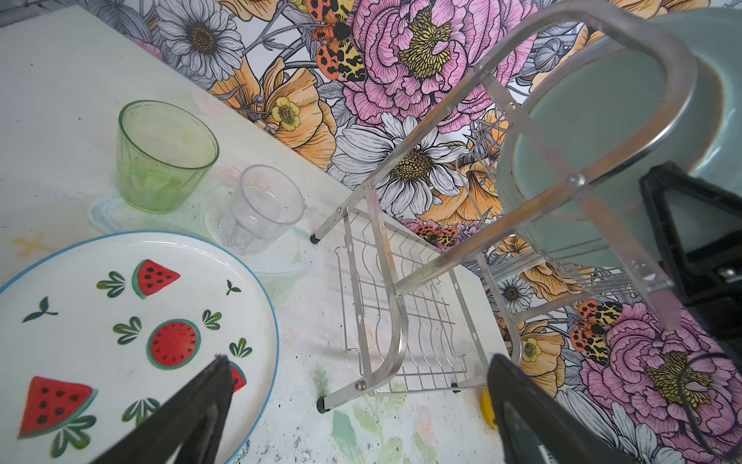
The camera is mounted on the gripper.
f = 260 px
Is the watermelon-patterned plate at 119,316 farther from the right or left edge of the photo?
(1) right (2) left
(1) right
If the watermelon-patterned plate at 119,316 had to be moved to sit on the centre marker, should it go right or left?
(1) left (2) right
(2) right
